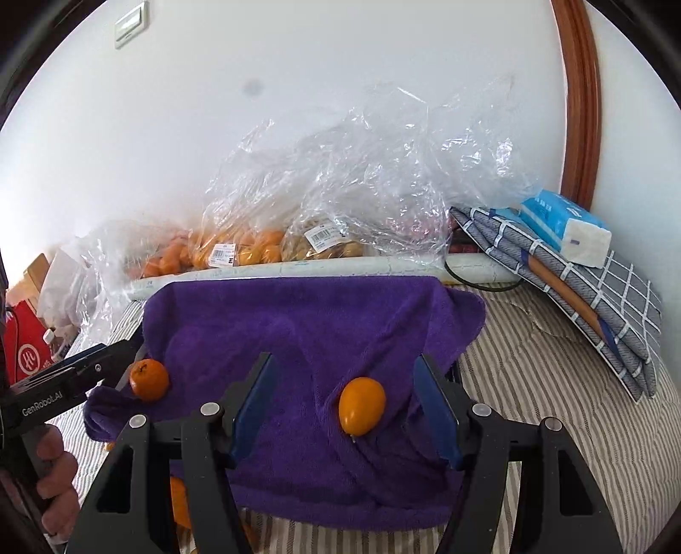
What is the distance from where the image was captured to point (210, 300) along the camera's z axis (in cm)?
28.0

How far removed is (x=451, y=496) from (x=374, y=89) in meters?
0.35

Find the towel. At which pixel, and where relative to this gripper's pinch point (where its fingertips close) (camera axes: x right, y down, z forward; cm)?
(297, 323), offset (-4.7, -0.4, 12.2)

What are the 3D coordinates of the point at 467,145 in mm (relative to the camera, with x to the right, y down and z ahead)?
(110, -129, 191)

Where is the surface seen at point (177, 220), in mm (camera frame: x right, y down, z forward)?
(-317, -132, 411)

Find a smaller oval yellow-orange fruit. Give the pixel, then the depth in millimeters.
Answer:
(362, 405), 157 millimeters

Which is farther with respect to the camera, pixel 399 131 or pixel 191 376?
pixel 399 131

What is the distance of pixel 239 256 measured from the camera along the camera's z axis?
340 mm

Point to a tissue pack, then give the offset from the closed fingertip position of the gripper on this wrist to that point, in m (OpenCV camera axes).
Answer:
(561, 225), offset (0.257, -0.113, 0.097)

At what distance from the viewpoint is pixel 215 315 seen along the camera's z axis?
0.28 meters

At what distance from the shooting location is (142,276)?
327 millimetres

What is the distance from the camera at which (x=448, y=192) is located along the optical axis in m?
0.24

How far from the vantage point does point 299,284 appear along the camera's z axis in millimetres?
264

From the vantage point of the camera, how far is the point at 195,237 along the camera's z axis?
1.303 ft

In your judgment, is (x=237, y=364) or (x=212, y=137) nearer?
(x=237, y=364)

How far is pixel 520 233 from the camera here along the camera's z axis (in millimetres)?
222

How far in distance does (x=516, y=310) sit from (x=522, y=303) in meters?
0.02

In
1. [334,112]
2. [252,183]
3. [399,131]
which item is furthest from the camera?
[252,183]

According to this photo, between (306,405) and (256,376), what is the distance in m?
0.11

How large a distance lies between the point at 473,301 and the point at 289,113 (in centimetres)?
34.9
